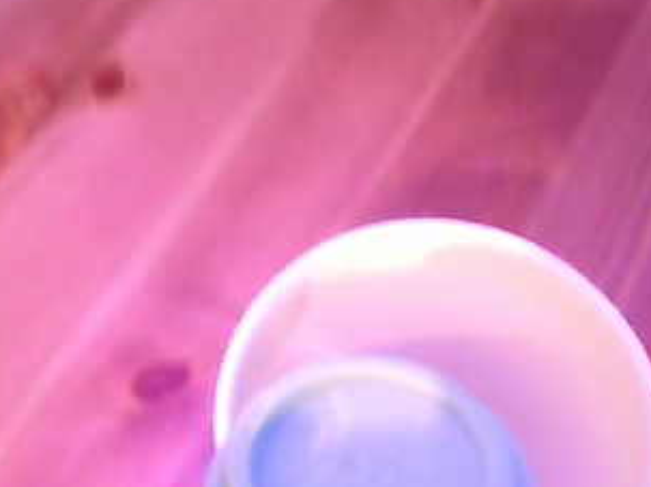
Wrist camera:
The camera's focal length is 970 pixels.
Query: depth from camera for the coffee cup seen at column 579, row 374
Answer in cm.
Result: About 19.0 centimeters.
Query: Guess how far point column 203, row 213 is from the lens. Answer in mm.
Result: 283 millimeters or so.
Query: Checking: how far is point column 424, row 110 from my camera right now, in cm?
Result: Looks like 30.8 centimeters.
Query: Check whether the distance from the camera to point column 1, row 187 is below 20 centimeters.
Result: no
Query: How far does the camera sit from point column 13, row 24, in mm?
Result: 312 millimeters, roughly.
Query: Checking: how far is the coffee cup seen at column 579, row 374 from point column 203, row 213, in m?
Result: I get 0.131 meters.
